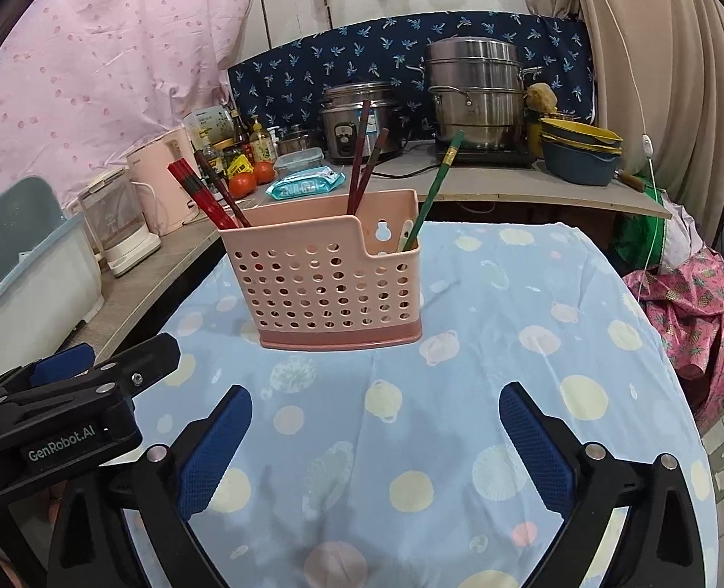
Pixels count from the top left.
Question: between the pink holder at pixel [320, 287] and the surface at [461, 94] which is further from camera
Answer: The surface at [461, 94] is farther.

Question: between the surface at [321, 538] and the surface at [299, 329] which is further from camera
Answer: The surface at [299, 329] is farther.

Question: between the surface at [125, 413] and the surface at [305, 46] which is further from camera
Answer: The surface at [305, 46] is farther.

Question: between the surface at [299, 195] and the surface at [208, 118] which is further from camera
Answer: The surface at [208, 118] is farther.

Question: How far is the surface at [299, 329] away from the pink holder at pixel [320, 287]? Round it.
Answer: About 6 cm.

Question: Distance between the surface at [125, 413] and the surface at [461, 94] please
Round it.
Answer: They're about 84 cm apart.

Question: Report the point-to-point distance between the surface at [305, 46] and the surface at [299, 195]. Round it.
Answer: It's about 74 cm.

